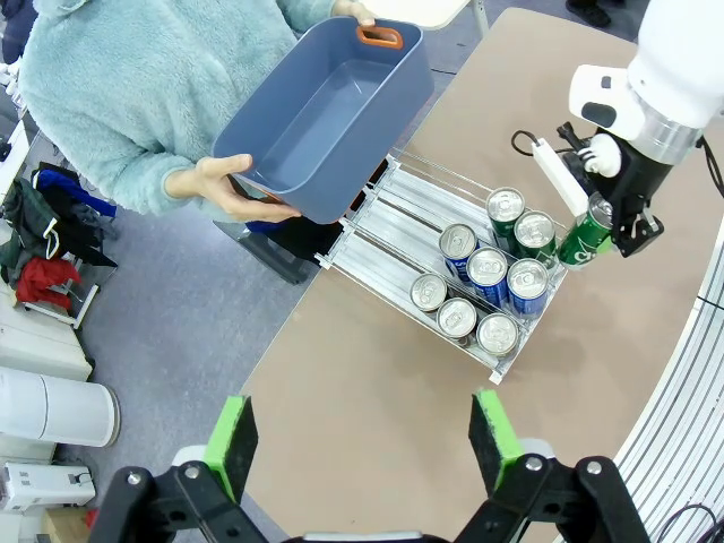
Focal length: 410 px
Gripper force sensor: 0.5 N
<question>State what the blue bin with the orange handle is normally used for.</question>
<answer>It is normally used for storing or carrying things.</answer>
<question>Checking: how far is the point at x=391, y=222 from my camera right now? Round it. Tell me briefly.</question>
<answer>Close to 72 cm.</answer>
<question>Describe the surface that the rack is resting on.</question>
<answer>The rack is resting on a plain tan tabletop.</answer>
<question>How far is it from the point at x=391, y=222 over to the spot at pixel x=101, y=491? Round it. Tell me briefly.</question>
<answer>Looks like 251 cm.</answer>
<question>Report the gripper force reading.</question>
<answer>0.5 N</answer>
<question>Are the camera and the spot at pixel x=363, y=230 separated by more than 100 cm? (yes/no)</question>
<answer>no</answer>
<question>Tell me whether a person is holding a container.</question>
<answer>Yes, a person is holding a container with both hands.</answer>
